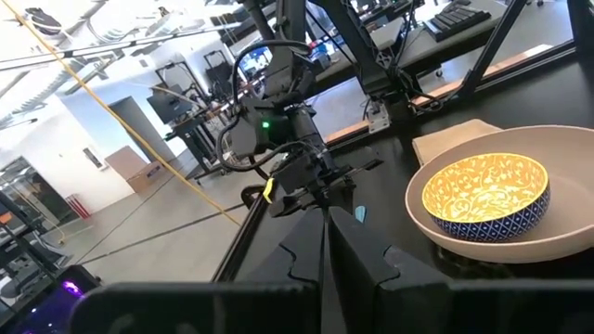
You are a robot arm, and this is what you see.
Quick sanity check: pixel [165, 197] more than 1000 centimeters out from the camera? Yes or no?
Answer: no
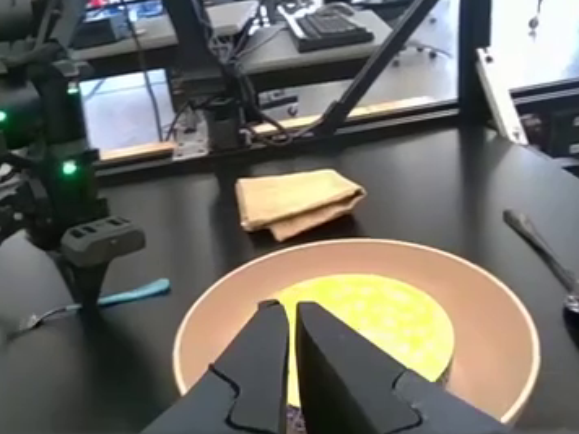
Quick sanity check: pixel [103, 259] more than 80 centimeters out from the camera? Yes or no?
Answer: no
